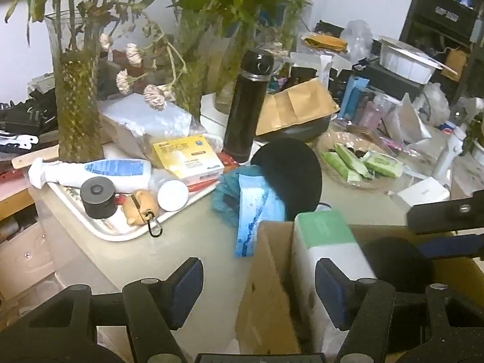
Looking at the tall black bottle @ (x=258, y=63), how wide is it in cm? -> 5.9
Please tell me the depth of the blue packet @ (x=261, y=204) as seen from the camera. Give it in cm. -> 48.8
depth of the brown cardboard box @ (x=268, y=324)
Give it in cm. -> 26.9
